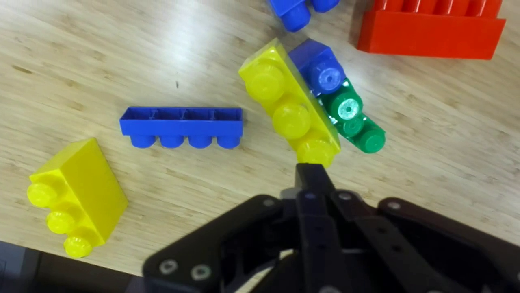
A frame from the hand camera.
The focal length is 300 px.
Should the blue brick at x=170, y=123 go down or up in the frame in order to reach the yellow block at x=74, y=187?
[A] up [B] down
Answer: [B] down
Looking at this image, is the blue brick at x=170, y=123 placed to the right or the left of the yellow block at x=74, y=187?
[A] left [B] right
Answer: [B] right
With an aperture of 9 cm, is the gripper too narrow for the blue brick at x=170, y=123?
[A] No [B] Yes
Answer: [A] No
